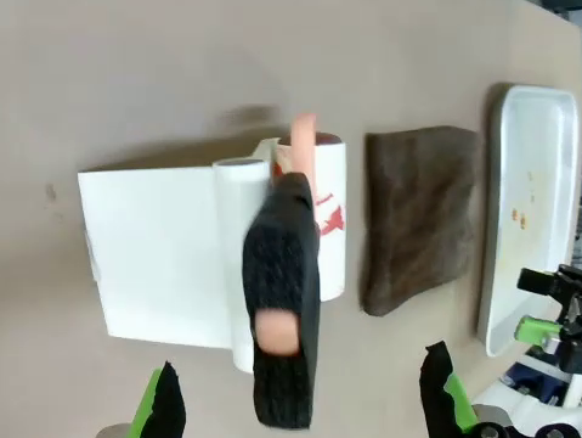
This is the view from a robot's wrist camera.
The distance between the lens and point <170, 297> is 9.2 inches.
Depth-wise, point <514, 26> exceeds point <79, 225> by 10.1 inches.
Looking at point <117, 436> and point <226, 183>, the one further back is point <226, 183>.
